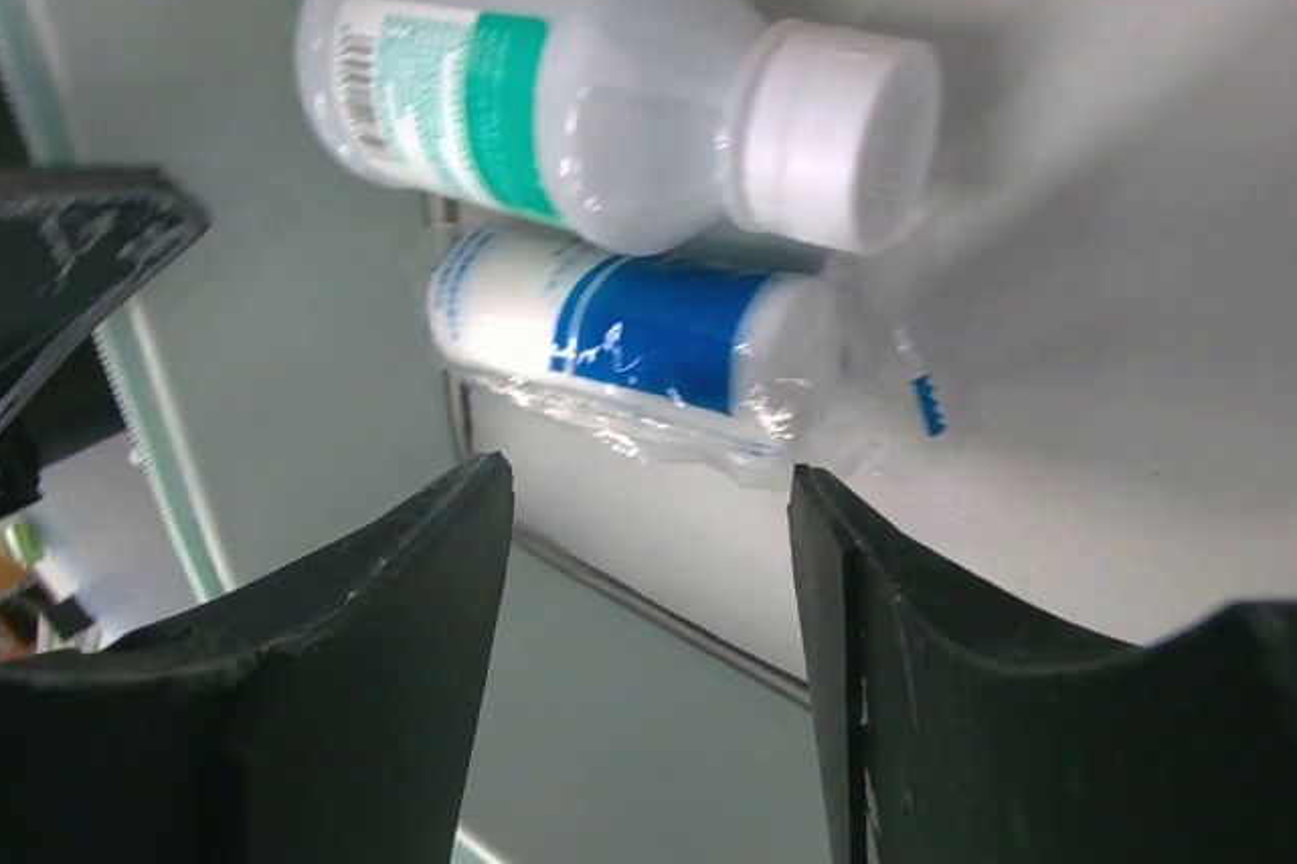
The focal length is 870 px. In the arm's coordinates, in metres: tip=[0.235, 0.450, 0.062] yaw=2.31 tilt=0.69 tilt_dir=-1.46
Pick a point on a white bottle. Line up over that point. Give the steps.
White bottle: at (561, 83)
Where the gripper would land: (680, 450)
Error right in the picture ~ -0.007 m
Error up in the picture ~ 0.066 m
Picture right, in the arm's axes = (cos(yaw), sin(yaw)) = (cos(2.31), sin(2.31)) = (-0.674, 0.739)
Picture up, in the arm's axes = (-sin(yaw), cos(yaw)) = (-0.739, -0.674)
Move = error right * picture right + error up * picture up = -0.007 * (-0.674, 0.739) + 0.066 * (-0.739, -0.674) = (-0.044, -0.050) m
Goal = tip + move = (0.235, 0.450) + (-0.044, -0.050) = (0.191, 0.400) m
Length of the move = sqrt((-0.044)**2 + (-0.050)**2) = 0.067 m
Lined up before the move (within 0.02 m)? 0.067 >= 0.02, so no
